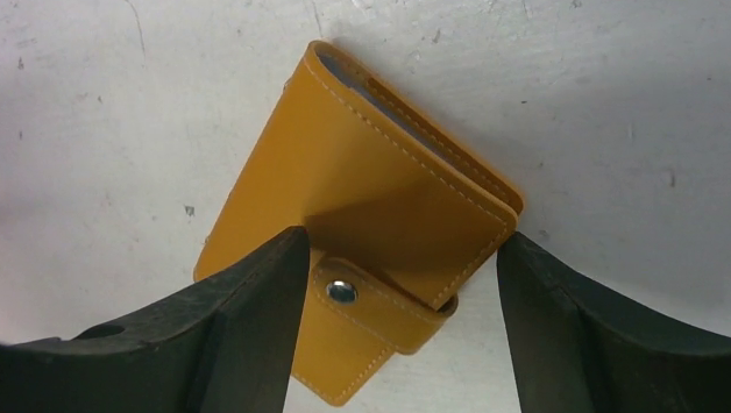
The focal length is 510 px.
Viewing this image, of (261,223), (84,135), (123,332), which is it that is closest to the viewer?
(123,332)

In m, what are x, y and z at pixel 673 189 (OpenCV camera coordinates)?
(0.081, -0.004, 0.125)

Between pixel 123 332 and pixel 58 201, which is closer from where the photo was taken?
pixel 123 332

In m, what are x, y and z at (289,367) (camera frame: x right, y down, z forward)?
(-0.018, 0.039, 0.128)

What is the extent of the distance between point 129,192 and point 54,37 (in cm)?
6.3

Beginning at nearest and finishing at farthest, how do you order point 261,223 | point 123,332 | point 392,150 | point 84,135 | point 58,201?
point 123,332, point 392,150, point 261,223, point 84,135, point 58,201

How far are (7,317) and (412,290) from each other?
26.1 centimetres

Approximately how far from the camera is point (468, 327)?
0.566 feet

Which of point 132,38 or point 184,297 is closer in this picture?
point 184,297

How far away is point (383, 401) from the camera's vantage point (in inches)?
8.14

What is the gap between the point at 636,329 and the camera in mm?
72

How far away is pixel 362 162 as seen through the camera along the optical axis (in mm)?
137

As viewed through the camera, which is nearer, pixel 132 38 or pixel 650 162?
pixel 650 162

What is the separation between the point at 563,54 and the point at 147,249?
0.184 metres

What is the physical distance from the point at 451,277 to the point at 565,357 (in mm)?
62

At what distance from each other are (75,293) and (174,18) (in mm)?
163

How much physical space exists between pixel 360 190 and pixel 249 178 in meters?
0.039

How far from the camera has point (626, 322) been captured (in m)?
0.076

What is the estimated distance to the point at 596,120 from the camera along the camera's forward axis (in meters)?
0.125

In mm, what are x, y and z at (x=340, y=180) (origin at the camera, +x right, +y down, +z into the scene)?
(-7, -7, 142)

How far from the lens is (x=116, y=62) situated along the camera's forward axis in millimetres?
184

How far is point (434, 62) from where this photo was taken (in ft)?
0.447

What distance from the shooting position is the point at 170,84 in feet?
0.584
